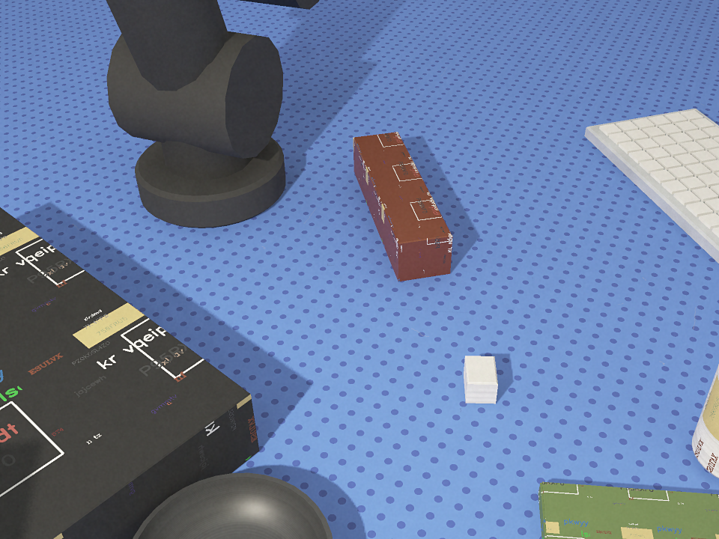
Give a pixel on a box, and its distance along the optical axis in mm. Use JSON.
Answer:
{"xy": [401, 207], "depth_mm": 678}

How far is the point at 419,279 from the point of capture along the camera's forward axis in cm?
66.6

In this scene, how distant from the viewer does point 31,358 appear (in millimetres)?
523

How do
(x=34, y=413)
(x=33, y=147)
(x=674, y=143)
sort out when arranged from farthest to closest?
(x=33, y=147) → (x=674, y=143) → (x=34, y=413)

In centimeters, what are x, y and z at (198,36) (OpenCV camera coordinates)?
(-12.6, -18.3, 63.3)

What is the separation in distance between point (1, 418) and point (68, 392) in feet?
0.132

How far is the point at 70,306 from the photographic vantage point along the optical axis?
1.846 feet

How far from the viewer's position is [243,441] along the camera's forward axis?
51.0cm

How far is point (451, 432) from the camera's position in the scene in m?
0.539

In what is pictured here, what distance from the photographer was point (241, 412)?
1.629 feet

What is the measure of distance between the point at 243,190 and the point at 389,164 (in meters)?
0.134

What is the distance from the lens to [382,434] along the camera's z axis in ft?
1.768

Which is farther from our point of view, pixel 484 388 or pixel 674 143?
pixel 674 143

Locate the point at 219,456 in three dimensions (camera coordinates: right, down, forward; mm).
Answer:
(-86, 115, 498)

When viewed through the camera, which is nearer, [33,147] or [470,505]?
[470,505]

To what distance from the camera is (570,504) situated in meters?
0.479

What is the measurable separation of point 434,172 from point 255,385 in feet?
1.049

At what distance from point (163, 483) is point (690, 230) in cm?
48.9
